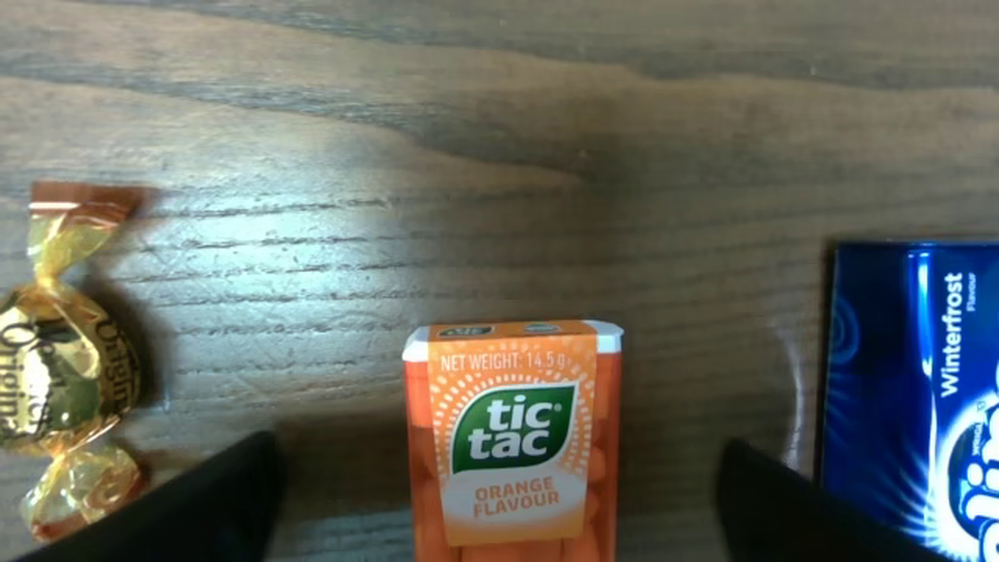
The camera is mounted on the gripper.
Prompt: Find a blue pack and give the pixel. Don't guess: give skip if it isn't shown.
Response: (921, 389)

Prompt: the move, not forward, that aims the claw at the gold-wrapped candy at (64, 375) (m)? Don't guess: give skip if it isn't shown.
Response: left 0.069 m, up 0.025 m

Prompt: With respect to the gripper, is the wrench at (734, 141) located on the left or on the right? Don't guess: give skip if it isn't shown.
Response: skip

